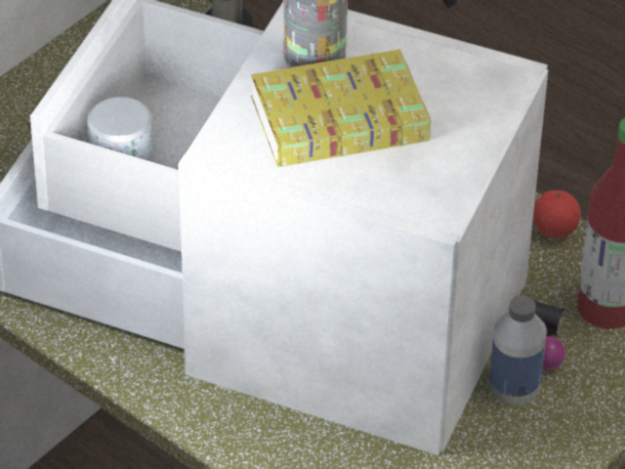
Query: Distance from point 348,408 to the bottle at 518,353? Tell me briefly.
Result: About 0.21 m apart.
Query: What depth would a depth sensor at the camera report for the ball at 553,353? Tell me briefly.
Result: About 3.15 m from the camera.
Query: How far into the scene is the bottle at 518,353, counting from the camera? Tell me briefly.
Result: 3.07 m or so.
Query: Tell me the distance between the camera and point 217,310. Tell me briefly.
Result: Approximately 3.06 m.
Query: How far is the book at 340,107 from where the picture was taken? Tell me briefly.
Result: About 2.93 m.
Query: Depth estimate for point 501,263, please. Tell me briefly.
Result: Maybe 3.09 m.
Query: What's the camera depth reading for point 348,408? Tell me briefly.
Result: Somewhere near 3.09 m.
